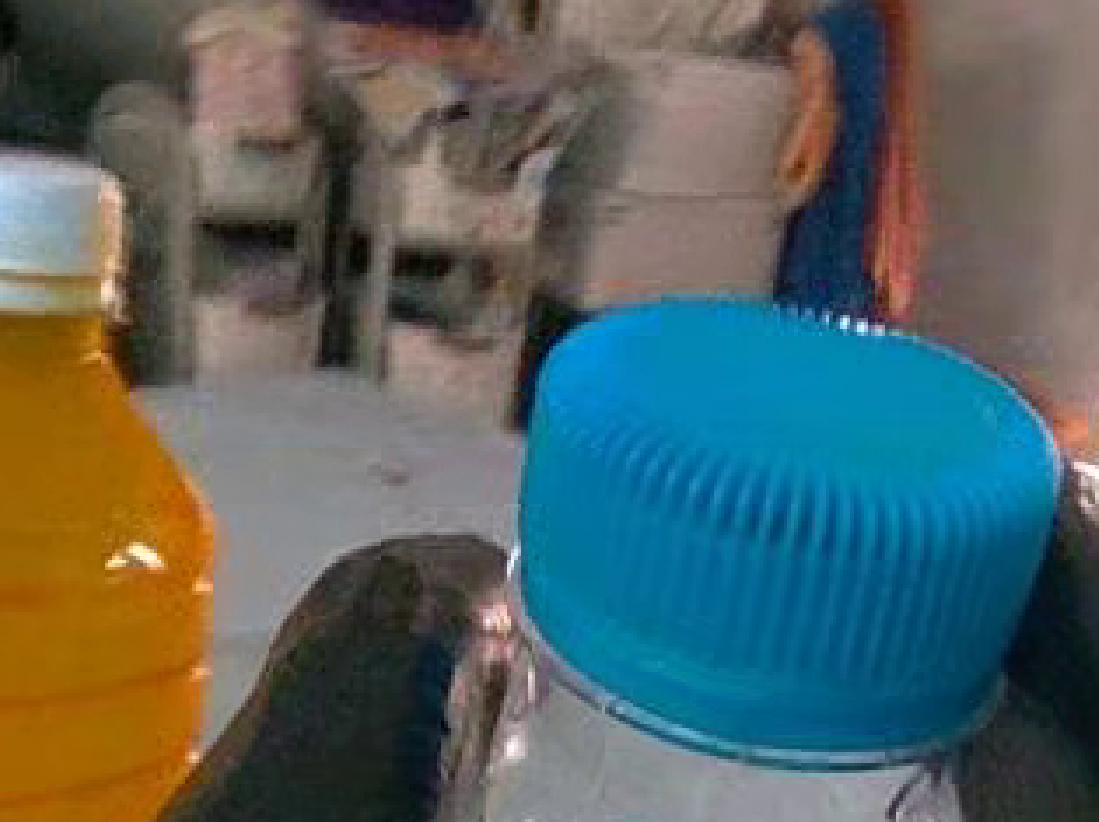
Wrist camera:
What depth does the camera see the bottle at pixel x=1, y=536 at? Roughly is fine. -> 20cm.
I want to know how far the blue cap at pixel x=789, y=512 is from the camera. Roughly is fine. -> 7cm.
teleop here, will the blue cap at pixel x=789, y=512 fit between the pads at 1cm open? (yes/no) -> No.
